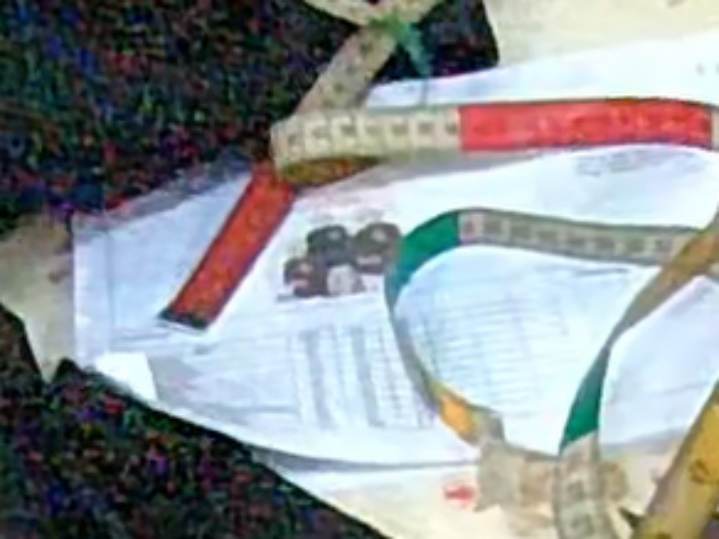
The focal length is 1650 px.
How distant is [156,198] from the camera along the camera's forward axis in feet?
1.99

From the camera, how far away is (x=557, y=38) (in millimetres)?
673

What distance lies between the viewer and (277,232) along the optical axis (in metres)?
0.59

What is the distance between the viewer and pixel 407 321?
1.826 ft

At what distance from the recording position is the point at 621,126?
61.0 centimetres

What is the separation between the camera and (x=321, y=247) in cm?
58.7

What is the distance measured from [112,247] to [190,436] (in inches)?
4.59

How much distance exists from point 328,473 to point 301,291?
0.297ft

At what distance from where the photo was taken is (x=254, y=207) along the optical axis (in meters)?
0.60

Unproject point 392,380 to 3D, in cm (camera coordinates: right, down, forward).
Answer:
(1.1, 3.6, 53.5)

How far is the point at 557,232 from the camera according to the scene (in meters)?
0.57

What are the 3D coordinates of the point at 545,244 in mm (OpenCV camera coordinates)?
(64, -9, 570)

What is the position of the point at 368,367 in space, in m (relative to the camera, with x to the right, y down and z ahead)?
(0.003, 0.032, 0.541)

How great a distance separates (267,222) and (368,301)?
56 millimetres

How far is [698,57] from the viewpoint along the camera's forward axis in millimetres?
655
